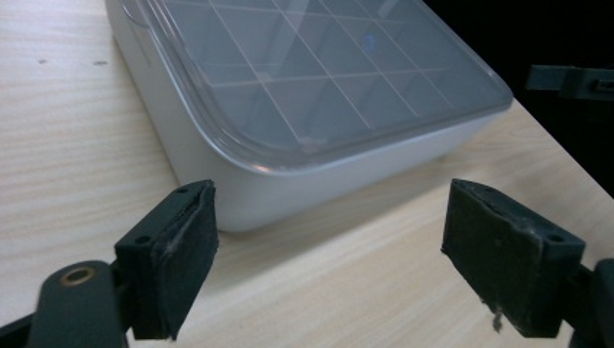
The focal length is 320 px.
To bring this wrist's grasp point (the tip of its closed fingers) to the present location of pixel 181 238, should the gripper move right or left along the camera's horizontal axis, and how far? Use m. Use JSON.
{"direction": "left", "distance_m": 0.039}

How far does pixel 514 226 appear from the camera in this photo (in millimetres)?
70

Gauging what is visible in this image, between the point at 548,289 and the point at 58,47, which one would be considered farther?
the point at 58,47

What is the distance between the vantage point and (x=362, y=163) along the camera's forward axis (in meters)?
0.193

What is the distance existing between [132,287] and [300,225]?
6.38 inches

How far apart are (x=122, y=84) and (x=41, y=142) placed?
0.227ft

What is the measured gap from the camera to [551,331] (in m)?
0.067

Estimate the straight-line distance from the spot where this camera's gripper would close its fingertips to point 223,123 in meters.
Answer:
0.064

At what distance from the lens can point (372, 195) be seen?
27.0cm

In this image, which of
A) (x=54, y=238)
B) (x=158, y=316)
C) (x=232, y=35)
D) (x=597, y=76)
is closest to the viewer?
(x=158, y=316)

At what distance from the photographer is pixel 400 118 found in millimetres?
226

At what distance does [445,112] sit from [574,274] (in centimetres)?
20.2

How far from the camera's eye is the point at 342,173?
0.626ft

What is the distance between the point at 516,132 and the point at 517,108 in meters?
0.092

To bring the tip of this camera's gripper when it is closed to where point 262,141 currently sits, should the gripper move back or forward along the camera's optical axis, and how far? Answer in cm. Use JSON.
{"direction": "forward", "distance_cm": 3.3}

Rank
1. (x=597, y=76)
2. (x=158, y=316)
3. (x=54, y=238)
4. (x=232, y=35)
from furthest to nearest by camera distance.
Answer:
(x=597, y=76)
(x=232, y=35)
(x=54, y=238)
(x=158, y=316)

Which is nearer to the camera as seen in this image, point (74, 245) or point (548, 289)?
point (548, 289)

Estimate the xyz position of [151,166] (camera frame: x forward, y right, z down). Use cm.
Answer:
(20.0, -10.0, -0.5)

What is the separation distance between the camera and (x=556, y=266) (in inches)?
2.48

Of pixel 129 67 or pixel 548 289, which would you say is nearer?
pixel 548 289

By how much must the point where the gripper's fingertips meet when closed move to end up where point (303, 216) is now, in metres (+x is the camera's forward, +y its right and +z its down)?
(0.113, -0.012, 0.023)

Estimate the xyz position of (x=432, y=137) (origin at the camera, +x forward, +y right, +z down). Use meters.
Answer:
(0.229, 0.091, -0.027)

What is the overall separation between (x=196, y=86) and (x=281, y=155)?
52 mm

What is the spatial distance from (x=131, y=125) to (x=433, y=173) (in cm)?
27.7

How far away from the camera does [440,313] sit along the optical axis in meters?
0.228

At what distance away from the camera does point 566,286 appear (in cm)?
6.4

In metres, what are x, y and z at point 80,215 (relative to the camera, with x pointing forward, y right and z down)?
(0.167, -0.122, 0.022)
